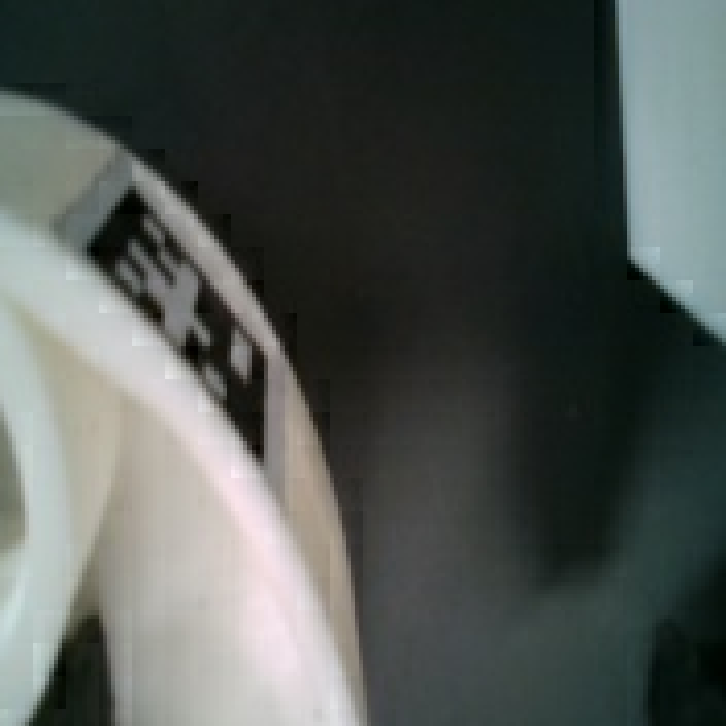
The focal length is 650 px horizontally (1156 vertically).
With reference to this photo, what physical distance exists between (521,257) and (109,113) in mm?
55

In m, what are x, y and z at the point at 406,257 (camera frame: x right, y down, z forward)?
(0.006, -0.008, 0.088)

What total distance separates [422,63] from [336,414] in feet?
0.095

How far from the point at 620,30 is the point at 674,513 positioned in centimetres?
4.2

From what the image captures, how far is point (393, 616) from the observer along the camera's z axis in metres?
0.098

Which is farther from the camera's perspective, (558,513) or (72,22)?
(558,513)

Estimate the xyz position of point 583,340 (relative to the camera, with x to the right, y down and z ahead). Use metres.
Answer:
(0.031, -0.002, 0.093)

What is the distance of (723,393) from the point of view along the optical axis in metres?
0.097

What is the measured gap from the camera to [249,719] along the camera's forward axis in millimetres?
90

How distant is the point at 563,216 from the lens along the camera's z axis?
0.090 meters

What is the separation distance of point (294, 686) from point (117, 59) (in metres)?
0.051

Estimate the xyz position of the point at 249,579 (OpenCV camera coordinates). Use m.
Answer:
(-0.015, 0.016, 0.086)

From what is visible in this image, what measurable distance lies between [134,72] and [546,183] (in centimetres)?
5.4

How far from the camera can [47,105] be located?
79 mm

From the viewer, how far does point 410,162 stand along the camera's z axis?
8.6 cm

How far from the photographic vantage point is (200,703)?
89 millimetres

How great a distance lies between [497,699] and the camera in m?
0.103

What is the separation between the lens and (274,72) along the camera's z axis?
8.1cm

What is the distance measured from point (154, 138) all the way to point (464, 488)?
5.1 centimetres
